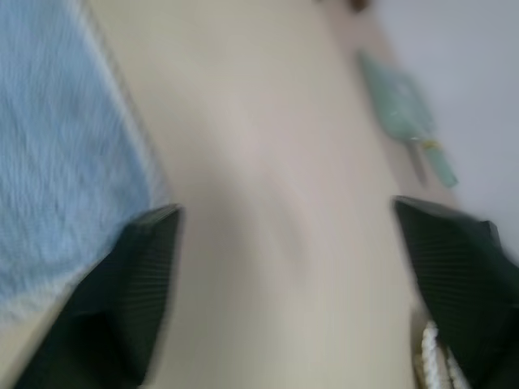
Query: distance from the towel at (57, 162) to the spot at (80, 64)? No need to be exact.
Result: 6 cm
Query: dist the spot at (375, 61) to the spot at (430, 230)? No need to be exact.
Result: 45 cm
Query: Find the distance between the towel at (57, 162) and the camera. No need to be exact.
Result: 13 cm
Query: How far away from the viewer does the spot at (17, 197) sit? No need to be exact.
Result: 12 cm
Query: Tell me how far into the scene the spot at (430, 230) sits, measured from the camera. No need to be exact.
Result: 8 cm
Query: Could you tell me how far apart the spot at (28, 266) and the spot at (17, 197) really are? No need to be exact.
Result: 3 cm
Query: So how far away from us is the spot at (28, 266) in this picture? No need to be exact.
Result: 11 cm
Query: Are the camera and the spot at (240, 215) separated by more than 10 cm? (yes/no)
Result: yes
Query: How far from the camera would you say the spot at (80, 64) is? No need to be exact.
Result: 16 cm
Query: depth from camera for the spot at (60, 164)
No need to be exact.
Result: 13 cm
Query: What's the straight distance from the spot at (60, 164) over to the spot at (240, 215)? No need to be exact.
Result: 10 cm
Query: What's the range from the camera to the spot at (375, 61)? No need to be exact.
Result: 46 cm
